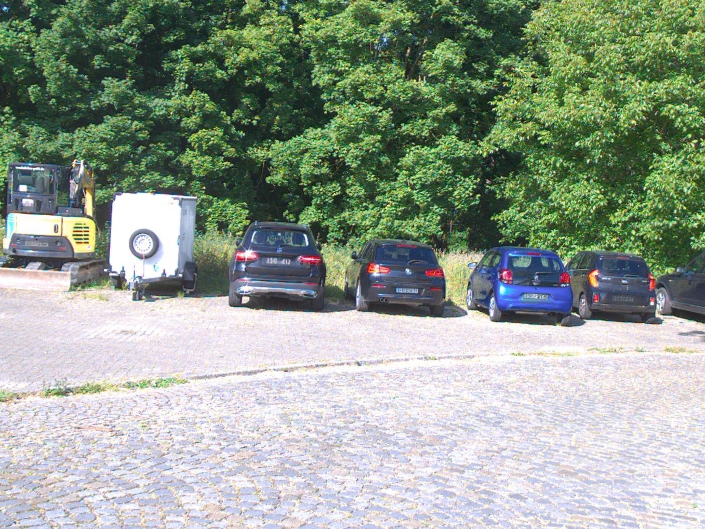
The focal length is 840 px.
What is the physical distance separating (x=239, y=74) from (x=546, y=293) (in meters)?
17.7

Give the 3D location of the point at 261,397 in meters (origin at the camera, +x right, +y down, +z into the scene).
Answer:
(-0.86, 1.19, 7.91)

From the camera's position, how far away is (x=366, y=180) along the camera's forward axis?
29647 millimetres

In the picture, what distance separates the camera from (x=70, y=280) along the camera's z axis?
17445 mm

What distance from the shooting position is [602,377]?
1018 centimetres

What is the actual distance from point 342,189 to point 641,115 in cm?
1201

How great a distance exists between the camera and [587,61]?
1019 inches

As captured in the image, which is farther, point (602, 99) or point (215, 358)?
point (602, 99)

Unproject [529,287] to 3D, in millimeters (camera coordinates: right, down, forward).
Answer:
(3487, 424, 16515)

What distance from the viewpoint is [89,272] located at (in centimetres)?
1906

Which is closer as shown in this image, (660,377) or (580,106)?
(660,377)

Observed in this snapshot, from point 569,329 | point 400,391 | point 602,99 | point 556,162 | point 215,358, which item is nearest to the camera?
point 400,391

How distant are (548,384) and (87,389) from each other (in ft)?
16.0

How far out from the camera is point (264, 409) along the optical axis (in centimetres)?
740

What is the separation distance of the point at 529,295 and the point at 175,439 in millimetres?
11583

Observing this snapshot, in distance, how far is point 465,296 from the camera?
20877 millimetres

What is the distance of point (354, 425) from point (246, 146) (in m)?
24.1

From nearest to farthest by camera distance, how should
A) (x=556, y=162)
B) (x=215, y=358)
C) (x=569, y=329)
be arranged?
(x=215, y=358)
(x=569, y=329)
(x=556, y=162)

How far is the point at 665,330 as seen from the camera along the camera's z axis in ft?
53.1

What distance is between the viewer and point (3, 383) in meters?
8.01

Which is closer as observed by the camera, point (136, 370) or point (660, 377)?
point (136, 370)

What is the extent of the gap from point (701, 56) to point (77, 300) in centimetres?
1823

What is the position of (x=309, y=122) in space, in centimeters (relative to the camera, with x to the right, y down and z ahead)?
(-174, -544, 3374)
